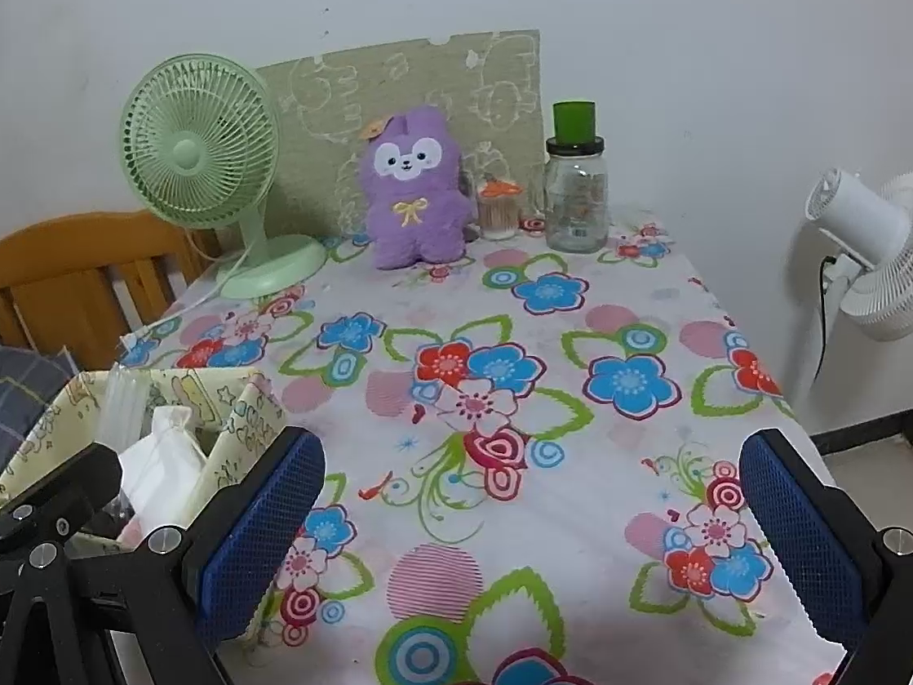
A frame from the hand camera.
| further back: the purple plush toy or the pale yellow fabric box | The purple plush toy. |
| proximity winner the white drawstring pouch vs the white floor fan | The white drawstring pouch. |
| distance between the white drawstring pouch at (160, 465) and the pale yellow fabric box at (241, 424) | 2.9 inches. |
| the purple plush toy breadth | 5.2 inches. |
